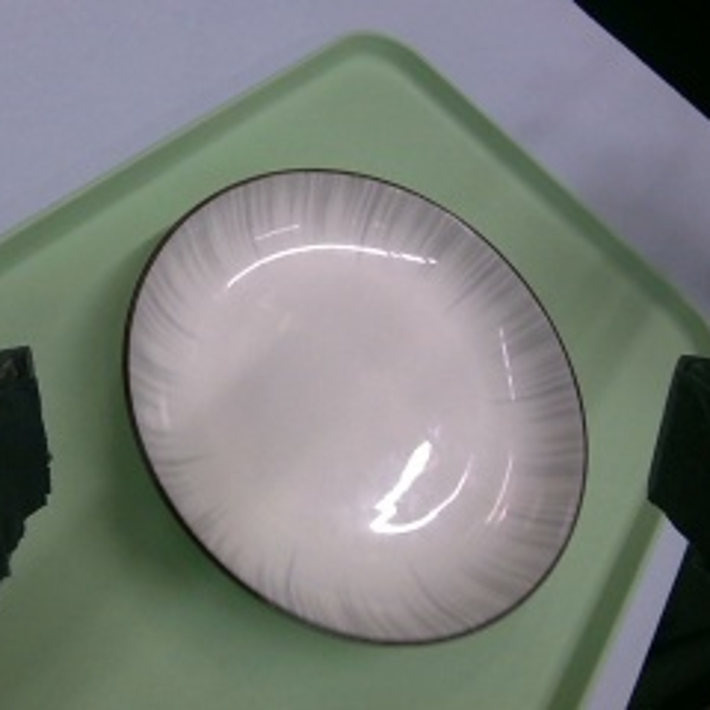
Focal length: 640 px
Is the plate more than 22 cm wide, edge to edge? Yes or no?
No
I'd like the distance from the camera to the plate.
25.5 cm
what depth is the tray at
19.9 cm
